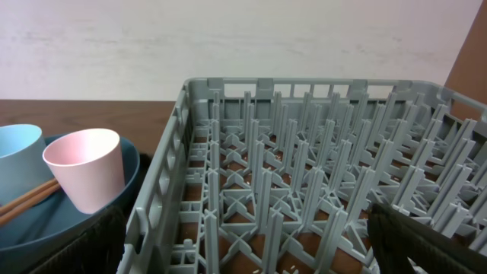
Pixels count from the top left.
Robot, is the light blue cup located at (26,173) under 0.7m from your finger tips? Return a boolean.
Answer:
True
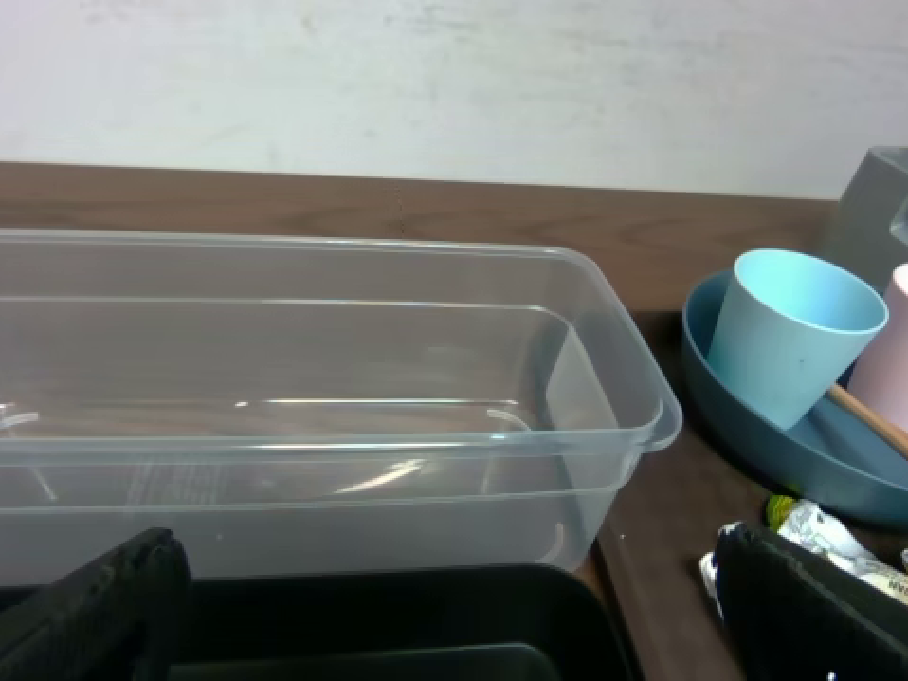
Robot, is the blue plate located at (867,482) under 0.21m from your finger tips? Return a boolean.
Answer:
False
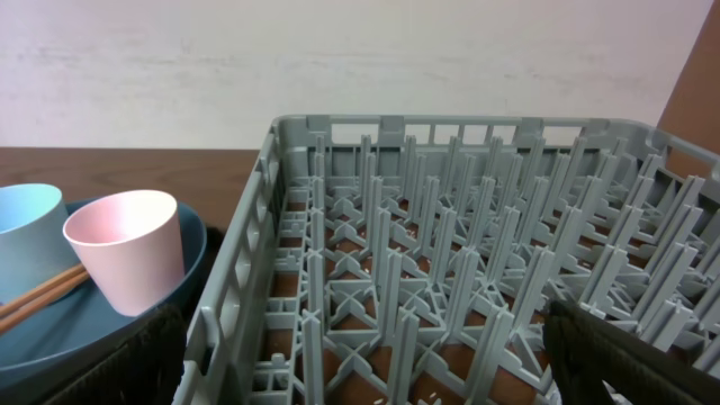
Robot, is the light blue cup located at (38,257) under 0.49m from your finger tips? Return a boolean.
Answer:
True
